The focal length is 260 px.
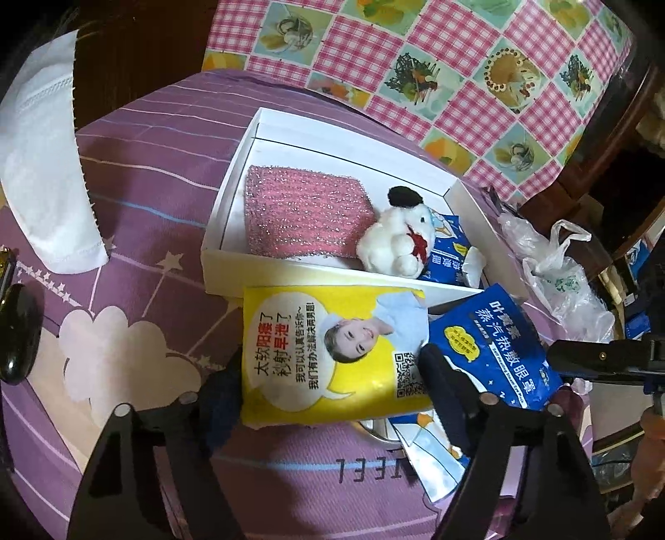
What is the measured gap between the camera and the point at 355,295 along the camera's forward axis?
0.12 meters

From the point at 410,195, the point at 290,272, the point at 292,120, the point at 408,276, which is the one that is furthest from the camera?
the point at 292,120

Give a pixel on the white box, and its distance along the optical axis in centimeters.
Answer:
(232, 257), 10.8 centimeters

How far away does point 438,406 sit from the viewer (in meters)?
0.08

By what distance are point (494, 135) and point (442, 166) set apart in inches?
5.33

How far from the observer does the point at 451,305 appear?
0.563 feet

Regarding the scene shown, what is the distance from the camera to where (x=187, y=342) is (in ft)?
0.36

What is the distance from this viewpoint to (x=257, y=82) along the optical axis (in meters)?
0.35

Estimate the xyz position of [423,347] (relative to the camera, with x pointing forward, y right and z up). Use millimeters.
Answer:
(108, 39, -31)

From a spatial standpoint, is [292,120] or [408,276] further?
[292,120]

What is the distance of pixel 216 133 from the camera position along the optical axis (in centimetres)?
22.4

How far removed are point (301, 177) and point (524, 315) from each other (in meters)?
0.20

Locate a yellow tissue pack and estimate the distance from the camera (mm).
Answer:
(332, 353), 101 mm

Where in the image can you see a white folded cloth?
(45, 157)

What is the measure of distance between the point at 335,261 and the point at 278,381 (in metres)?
0.10

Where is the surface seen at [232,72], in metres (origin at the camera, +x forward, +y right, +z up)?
(0.335, -0.203, 0.395)

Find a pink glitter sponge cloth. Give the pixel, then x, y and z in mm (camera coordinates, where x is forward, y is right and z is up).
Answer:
[304,216], at (167, -23, 42)

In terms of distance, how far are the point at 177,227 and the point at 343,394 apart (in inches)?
5.71

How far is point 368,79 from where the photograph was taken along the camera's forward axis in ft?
1.13

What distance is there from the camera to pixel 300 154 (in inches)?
9.72

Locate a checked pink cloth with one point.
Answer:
(416,54)

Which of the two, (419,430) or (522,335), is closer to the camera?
(419,430)
